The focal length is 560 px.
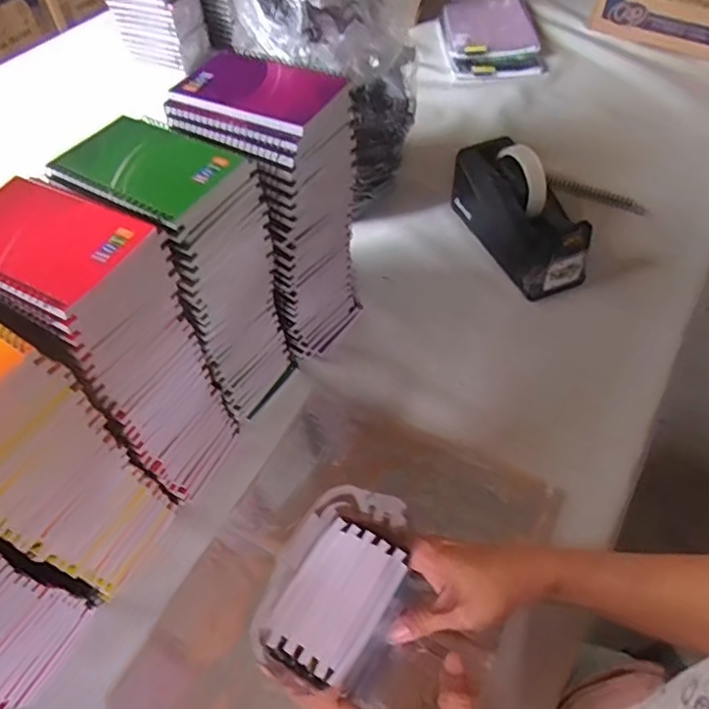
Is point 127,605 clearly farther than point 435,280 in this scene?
No

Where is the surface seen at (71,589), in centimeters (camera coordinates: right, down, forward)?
(-21.9, 18.2, 43.7)

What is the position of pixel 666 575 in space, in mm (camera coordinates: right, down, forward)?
(200, 142, 362)

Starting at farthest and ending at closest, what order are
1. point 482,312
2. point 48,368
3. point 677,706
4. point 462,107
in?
point 462,107, point 482,312, point 48,368, point 677,706

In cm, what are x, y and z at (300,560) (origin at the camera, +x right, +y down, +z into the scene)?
(-3.6, 13.7, 37.5)

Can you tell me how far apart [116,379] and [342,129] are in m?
0.27

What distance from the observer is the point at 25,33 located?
147.0 cm

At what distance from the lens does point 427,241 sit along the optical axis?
0.73 metres

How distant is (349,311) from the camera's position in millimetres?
644

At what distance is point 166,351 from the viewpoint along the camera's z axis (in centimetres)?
43.1

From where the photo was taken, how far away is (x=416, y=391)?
59.6cm

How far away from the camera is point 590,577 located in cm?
37.1

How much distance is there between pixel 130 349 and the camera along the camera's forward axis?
39.6 centimetres

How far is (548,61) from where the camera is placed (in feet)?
3.19

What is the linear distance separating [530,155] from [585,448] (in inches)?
12.81

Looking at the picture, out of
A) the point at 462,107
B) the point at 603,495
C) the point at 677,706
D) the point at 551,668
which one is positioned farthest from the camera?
the point at 462,107

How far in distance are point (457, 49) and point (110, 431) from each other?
3.033ft

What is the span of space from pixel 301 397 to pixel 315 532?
223 millimetres

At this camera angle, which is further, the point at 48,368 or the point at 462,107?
the point at 462,107

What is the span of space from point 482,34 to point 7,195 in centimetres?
92.5

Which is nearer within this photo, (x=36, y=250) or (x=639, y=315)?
(x=36, y=250)

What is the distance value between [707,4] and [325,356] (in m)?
0.86

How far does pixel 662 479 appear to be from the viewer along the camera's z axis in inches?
52.49
